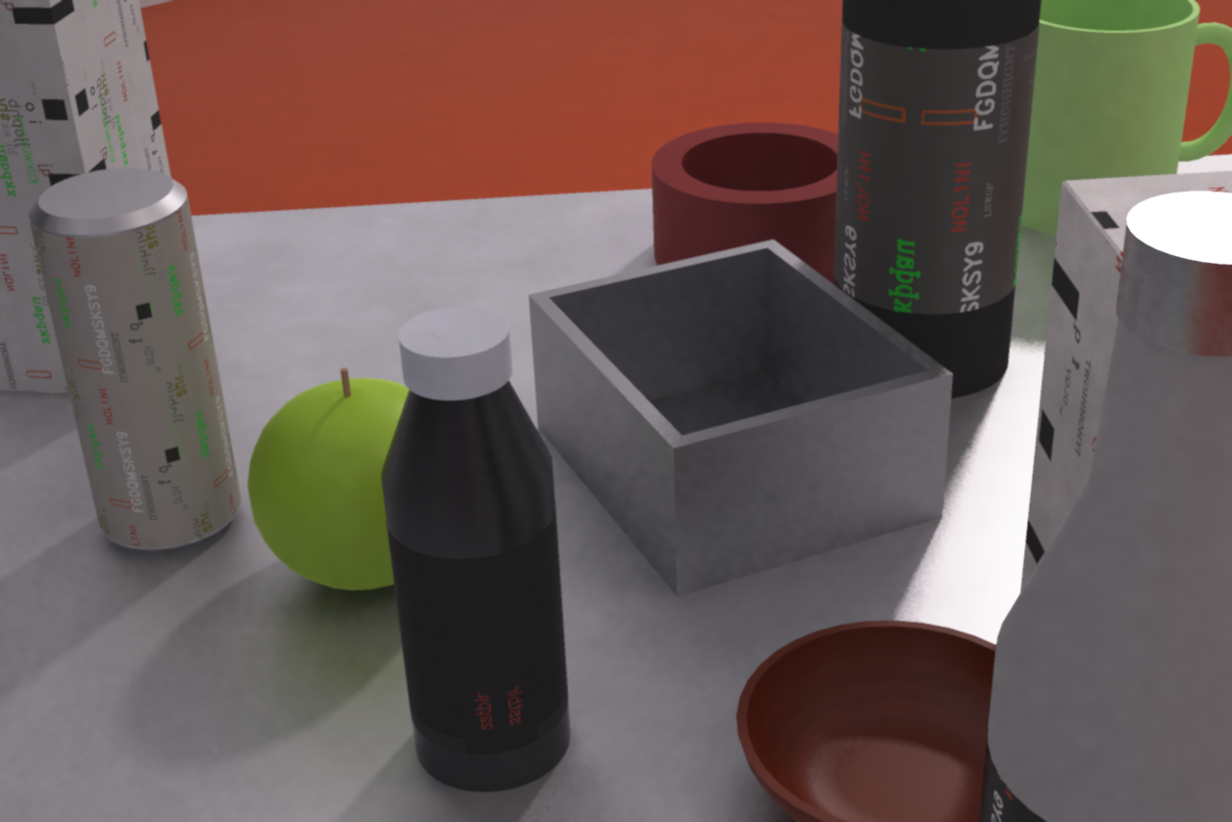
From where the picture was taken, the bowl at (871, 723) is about 52 cm away.
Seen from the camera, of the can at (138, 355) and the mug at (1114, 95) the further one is the mug.
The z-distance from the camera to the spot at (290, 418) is 57 cm.
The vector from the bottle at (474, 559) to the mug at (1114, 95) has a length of 47 cm.
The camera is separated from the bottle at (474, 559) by 46 cm.
